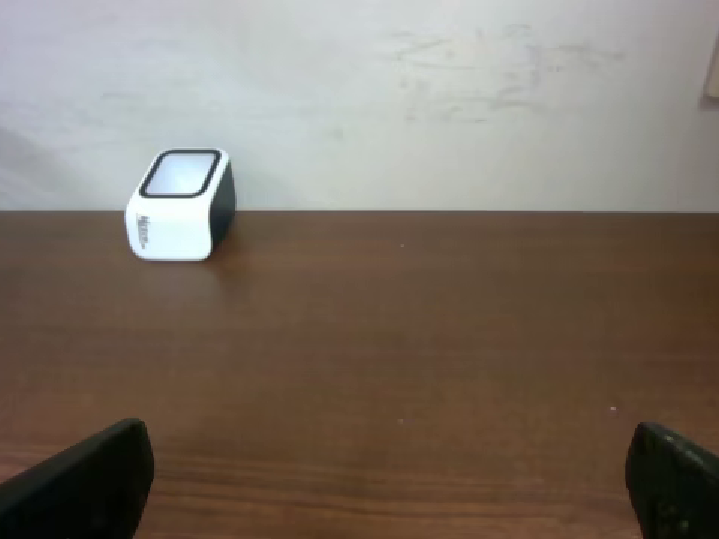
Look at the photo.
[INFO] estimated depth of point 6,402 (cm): 35.8
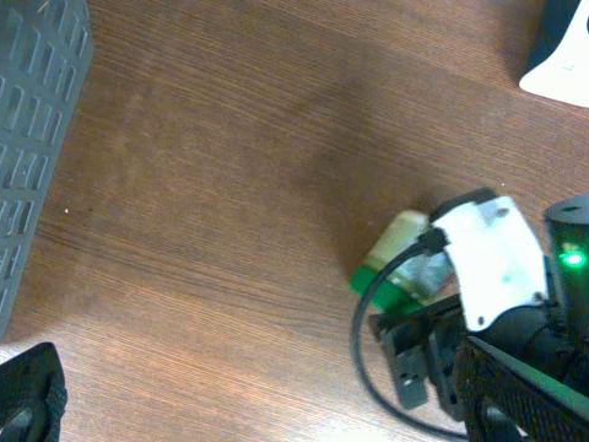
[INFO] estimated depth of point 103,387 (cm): 34.8
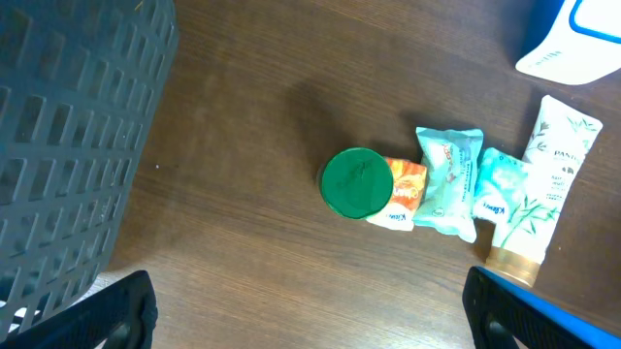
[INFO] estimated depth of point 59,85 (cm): 18.4
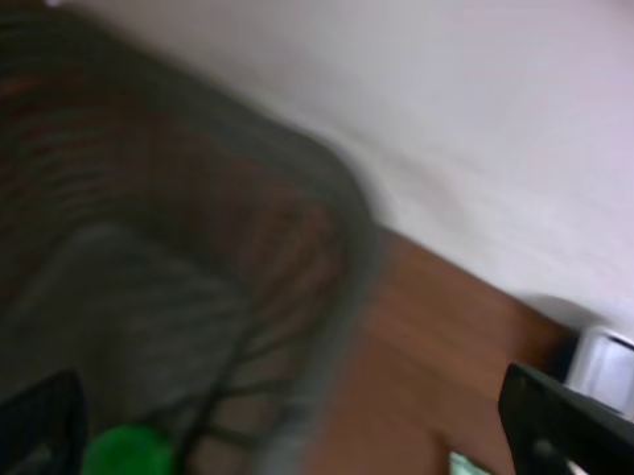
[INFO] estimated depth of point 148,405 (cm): 41.8
